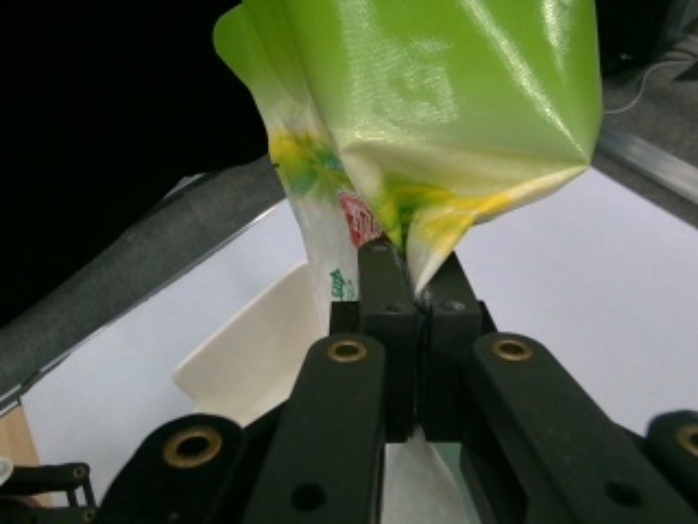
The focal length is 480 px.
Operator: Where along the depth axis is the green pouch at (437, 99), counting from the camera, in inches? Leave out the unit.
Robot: 3.6
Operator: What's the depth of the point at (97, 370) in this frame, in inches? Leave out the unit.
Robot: 16.4
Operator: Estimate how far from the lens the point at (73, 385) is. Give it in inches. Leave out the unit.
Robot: 16.3
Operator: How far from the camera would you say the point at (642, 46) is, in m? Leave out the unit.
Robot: 1.267
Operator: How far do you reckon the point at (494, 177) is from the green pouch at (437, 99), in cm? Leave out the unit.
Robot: 1.9
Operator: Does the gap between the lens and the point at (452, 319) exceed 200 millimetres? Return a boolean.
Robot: False
